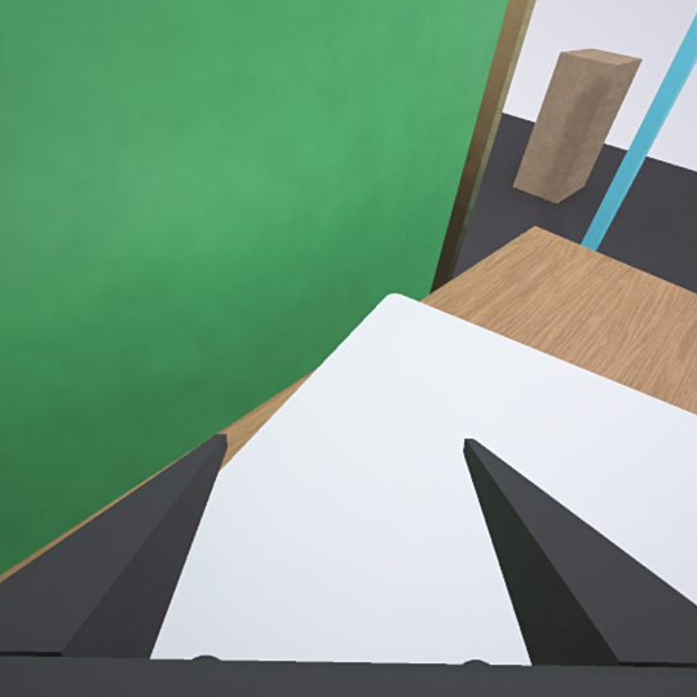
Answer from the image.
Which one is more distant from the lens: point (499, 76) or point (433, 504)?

Point (499, 76).

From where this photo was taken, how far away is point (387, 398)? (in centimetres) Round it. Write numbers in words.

Forty-five centimetres.

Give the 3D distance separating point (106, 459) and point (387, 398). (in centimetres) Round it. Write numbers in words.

Thirty-six centimetres.

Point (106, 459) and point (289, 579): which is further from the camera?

Point (106, 459).

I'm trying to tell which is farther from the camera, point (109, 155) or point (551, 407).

Point (551, 407).

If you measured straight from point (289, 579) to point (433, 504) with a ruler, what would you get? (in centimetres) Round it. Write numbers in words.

Thirteen centimetres.

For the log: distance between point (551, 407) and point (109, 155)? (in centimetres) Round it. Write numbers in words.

Forty-seven centimetres.

